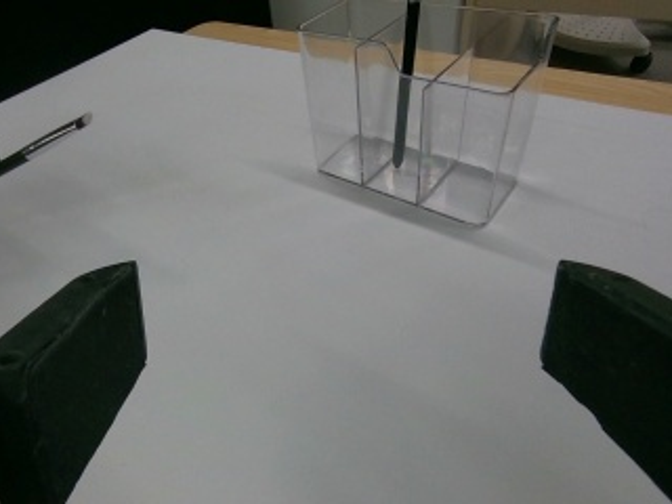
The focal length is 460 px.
Between the spot at pixel (658,45) and the organiser located at (429,106), what's the distance? In m, please. Roughly is fine. Number only.
1.99
Figure out whether the spot at pixel (15,284) or the spot at pixel (353,328) is nearer the camera.
spot at pixel (353,328)
Please report the distance between the lens and the spot at pixel (465,290). In m, please. Roughly is fine. Number only.
0.24
The organiser located at (429,106) — depth? In m, please. Roughly is fine. Number only.
0.24
Relative to the spot at pixel (154,355), how far back does the spot at pixel (658,45) sit? In m, please. Roughly is fine. Number only.
1.51
I need to know if the spot at pixel (553,484) is closer than 0.22m to the camera.
Yes.
Range to the spot at pixel (622,103)? In m, please. Roughly is fine. Number only.
0.40
